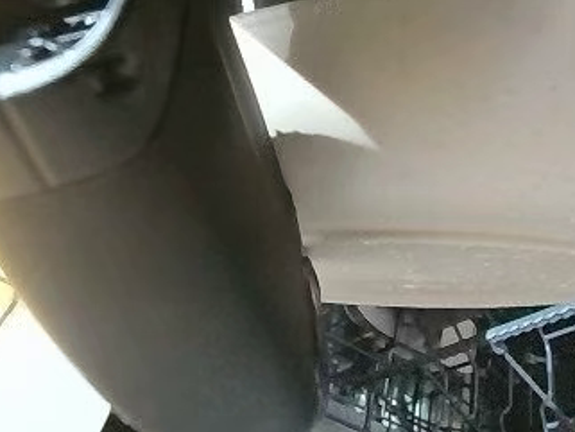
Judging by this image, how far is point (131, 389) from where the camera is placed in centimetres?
9.4

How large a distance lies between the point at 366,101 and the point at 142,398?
0.207 feet

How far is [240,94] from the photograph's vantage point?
7.1 cm

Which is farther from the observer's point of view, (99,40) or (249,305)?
(249,305)

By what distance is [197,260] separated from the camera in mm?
74

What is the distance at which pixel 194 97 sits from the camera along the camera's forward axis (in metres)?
0.063

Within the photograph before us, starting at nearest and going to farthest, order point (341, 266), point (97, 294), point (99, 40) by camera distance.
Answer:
point (99, 40) → point (97, 294) → point (341, 266)

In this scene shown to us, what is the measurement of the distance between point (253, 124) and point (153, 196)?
0.018 m

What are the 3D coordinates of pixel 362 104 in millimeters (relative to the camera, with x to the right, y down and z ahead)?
(13, -19, 89)

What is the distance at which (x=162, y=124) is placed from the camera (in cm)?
6.2

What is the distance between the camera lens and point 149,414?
3.93 inches

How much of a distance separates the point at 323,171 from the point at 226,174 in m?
0.028

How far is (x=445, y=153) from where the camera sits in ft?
0.299

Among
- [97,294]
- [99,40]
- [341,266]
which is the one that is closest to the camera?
[99,40]

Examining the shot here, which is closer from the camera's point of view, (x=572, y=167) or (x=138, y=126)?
(x=138, y=126)

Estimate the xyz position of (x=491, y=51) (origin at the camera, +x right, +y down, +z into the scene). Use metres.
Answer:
(0.033, -0.026, 0.084)

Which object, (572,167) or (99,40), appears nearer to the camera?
(99,40)

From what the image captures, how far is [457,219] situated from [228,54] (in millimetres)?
52

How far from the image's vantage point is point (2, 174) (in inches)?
2.45

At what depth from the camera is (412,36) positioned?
0.084m

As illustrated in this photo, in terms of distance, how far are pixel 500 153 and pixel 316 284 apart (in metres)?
0.043

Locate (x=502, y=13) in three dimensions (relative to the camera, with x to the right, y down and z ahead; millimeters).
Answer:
(34, -32, 82)

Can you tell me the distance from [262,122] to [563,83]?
5.0 centimetres
